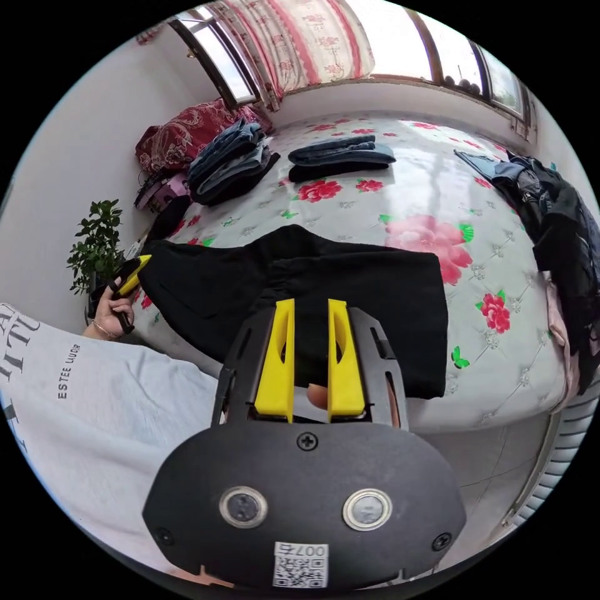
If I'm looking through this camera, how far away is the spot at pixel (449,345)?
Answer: Approximately 8.5 inches.
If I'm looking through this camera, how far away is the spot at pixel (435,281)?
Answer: Approximately 9.9 inches.
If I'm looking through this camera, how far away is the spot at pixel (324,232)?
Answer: Approximately 15.5 inches.
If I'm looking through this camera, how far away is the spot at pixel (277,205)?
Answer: Approximately 20.2 inches.
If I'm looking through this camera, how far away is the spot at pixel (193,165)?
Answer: Approximately 19.8 inches.
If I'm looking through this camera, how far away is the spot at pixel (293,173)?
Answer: Approximately 20.5 inches.
